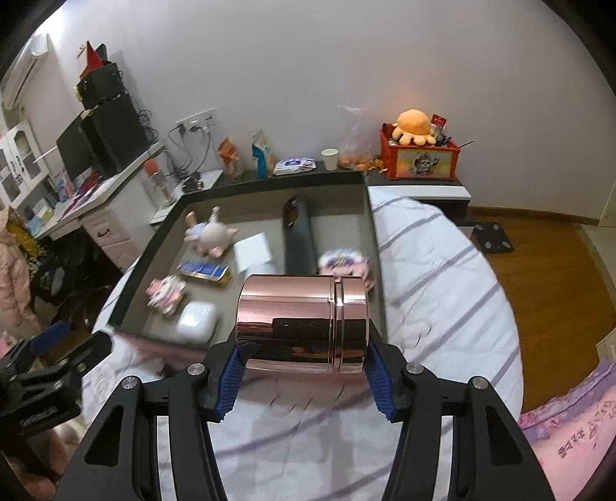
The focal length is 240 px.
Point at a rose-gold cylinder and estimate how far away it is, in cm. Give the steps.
Position in the image: (300, 324)
Edge pixels: (236, 320), (368, 327)
Span in the image = √((368 - 236)² + (327 - 320)²) = 132 px
True span ≈ 5.2 cm
Distance = focal length · true span / span in the image = 240 · 5.2 / 132 = 9.5 cm
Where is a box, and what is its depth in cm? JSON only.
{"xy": [415, 162], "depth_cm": 83.3}
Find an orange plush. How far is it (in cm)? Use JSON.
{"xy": [411, 126], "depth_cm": 75.7}
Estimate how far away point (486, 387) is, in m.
0.05
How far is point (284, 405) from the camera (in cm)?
17.4
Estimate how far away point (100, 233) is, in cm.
82.7
